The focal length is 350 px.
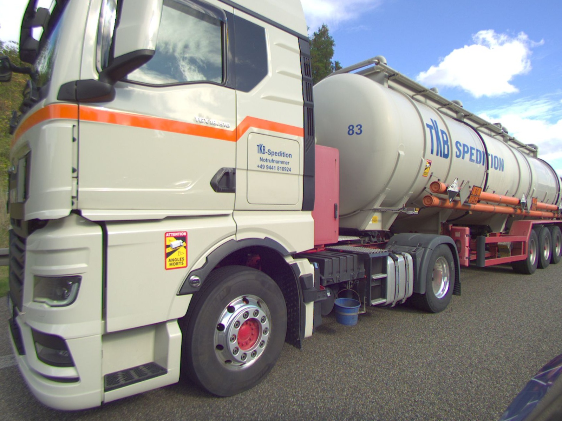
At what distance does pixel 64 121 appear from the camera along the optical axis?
1.97m

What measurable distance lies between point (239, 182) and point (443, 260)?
409 cm

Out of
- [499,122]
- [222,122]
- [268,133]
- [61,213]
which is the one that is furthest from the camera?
[499,122]

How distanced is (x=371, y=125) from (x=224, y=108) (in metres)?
2.64

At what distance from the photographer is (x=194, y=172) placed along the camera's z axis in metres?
2.50

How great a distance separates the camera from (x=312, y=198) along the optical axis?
329 centimetres

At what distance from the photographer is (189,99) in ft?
8.08

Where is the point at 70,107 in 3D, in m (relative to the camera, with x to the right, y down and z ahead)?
(-1.24, -0.58, 1.99)

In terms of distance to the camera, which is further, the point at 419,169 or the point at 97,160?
the point at 419,169

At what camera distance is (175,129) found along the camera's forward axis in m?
2.37

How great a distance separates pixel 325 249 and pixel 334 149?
1.29 metres

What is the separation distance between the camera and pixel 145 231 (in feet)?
7.31

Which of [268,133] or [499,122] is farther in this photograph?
[499,122]

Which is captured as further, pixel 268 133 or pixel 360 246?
pixel 360 246

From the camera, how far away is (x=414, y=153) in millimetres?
5056

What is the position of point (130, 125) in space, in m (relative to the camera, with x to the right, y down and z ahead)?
(-0.96, -0.53, 2.18)

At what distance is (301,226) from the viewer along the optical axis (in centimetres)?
322

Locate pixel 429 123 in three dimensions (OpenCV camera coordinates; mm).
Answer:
(2248, -1275, 5415)

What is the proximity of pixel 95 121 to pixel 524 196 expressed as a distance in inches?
339

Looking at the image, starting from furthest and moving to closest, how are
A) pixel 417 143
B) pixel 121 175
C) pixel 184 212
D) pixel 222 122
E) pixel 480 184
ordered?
pixel 480 184 > pixel 417 143 > pixel 222 122 > pixel 184 212 > pixel 121 175

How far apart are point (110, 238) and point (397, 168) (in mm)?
3854

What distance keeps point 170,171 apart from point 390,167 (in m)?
3.28

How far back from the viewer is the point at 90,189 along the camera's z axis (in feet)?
6.64
